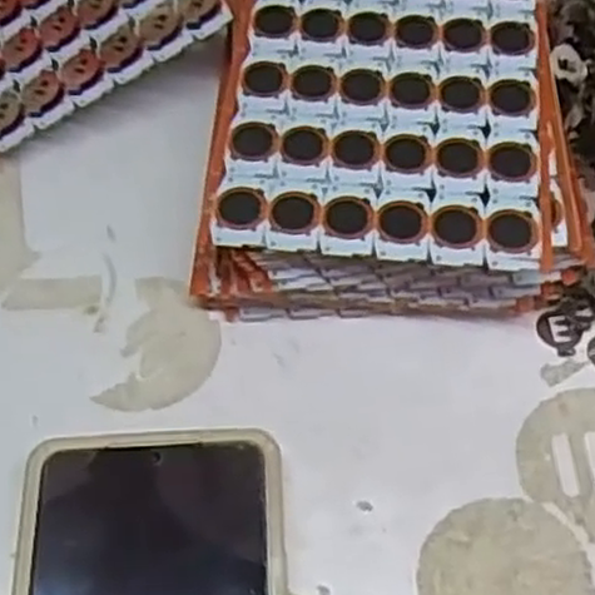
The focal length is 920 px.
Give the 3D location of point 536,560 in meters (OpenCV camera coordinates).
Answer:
(0.076, 0.084, 0.289)

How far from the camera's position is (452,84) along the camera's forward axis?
342 mm

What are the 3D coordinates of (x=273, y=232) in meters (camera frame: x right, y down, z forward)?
(-0.008, -0.022, 0.307)

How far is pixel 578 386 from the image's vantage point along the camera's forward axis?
0.320 metres

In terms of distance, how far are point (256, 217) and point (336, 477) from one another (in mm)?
92

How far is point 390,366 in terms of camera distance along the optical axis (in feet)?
1.074

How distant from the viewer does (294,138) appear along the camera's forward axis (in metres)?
0.331

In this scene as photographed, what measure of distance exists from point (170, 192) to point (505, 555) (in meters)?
0.187

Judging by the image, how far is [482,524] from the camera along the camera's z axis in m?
0.296

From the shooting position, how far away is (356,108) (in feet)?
1.105

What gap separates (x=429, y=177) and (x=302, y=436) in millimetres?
100

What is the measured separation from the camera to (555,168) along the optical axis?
0.323 m

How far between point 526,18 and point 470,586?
215 mm

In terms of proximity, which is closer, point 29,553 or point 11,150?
point 29,553

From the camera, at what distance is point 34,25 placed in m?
0.399

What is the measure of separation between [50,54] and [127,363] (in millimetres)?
144

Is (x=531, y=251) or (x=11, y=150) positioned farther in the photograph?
(x=11, y=150)

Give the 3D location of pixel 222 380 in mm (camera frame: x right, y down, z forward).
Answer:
(-27, 29, 324)

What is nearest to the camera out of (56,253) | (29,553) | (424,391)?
(29,553)

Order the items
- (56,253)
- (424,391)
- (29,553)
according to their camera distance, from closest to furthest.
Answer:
1. (29,553)
2. (424,391)
3. (56,253)

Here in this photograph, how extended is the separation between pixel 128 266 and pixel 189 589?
130 mm

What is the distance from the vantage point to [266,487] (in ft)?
0.958
